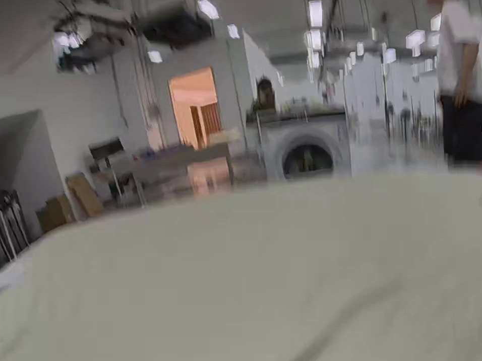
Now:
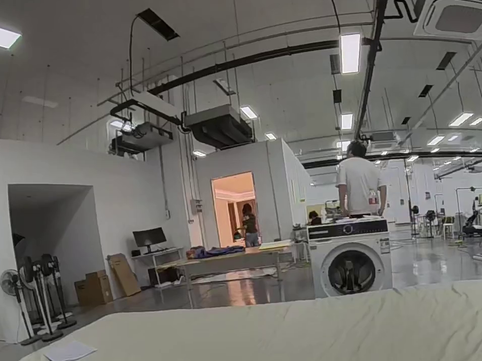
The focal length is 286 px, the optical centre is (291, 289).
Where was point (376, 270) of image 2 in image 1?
[333, 162]
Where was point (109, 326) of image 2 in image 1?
[50, 243]
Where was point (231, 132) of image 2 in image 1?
[187, 29]
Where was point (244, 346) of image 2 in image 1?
[163, 238]
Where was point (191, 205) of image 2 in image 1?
[148, 110]
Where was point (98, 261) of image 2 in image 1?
[57, 185]
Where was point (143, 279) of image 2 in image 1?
[105, 194]
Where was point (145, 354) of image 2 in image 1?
[72, 261]
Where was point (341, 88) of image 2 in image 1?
out of view
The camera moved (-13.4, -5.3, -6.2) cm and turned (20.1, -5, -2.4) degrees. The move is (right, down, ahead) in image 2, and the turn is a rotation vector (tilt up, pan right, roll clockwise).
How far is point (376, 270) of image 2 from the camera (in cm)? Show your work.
Match in image 1: (333, 162)
Lens distortion: too large to triangulate
Estimated depth ≈ 201.5 cm
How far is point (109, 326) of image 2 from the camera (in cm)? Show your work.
Match in image 1: (50, 243)
Lens distortion: too large to triangulate
Estimated depth ≈ 108.3 cm
